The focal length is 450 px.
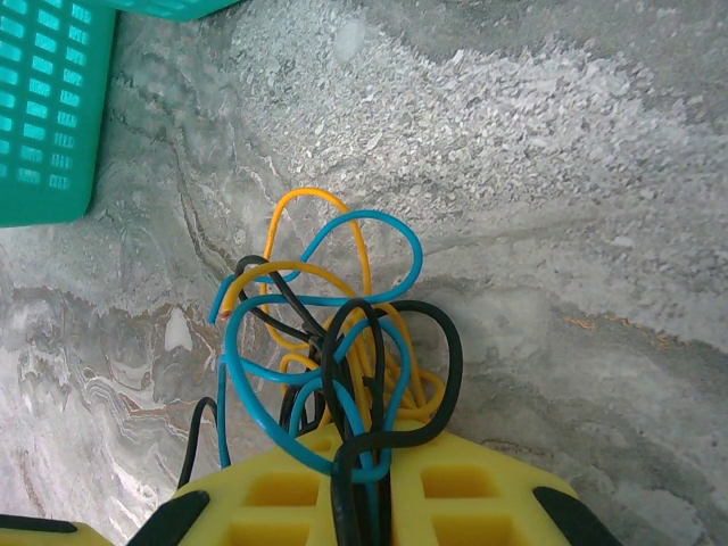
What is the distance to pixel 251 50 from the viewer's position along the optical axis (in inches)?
6.30

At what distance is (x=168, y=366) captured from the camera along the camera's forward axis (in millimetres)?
181

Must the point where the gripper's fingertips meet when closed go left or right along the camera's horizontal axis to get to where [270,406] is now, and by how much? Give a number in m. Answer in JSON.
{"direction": "left", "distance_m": 0.031}

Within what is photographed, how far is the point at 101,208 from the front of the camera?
23.8cm

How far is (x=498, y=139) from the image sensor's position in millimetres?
98

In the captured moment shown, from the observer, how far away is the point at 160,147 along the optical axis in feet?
0.656

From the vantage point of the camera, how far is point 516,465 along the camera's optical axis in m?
0.070

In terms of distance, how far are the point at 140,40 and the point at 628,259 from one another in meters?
0.244

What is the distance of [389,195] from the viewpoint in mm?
116

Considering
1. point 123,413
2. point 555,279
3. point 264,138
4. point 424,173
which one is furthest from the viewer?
point 123,413

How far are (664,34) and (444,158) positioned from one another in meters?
0.047

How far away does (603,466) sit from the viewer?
81 millimetres

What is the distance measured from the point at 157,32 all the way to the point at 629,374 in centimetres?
23.8

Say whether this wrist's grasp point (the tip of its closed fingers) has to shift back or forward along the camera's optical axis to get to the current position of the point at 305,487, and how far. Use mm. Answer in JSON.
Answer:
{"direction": "back", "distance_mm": 24}

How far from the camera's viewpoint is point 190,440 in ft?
0.520

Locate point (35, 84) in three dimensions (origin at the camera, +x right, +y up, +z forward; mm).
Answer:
(-156, 89, 208)

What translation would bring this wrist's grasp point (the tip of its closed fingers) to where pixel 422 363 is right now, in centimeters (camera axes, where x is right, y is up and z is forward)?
(1.3, 1.4, 1.3)

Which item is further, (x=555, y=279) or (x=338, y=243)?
(x=338, y=243)

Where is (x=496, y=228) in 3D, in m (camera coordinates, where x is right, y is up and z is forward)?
(0.029, 0.010, 0.097)

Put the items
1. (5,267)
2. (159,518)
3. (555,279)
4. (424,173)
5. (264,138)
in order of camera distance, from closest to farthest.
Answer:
(159,518) < (555,279) < (424,173) < (264,138) < (5,267)

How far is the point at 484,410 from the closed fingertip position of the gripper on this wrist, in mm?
25

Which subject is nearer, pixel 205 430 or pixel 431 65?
pixel 431 65

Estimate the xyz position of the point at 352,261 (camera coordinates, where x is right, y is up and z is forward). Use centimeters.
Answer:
(-0.4, 0.3, 12.3)

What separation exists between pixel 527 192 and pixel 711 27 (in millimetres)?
39

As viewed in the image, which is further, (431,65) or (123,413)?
(123,413)

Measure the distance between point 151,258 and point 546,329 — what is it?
0.172 metres

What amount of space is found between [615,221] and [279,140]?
0.105 m
